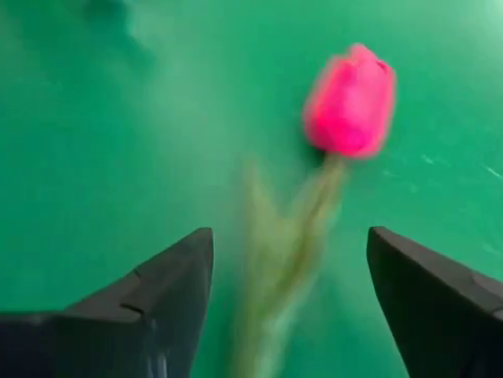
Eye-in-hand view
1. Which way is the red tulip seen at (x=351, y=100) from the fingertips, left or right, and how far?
2.8 cm right
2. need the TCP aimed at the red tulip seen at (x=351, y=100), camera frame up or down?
up
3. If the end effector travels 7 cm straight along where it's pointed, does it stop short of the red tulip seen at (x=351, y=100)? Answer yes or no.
no
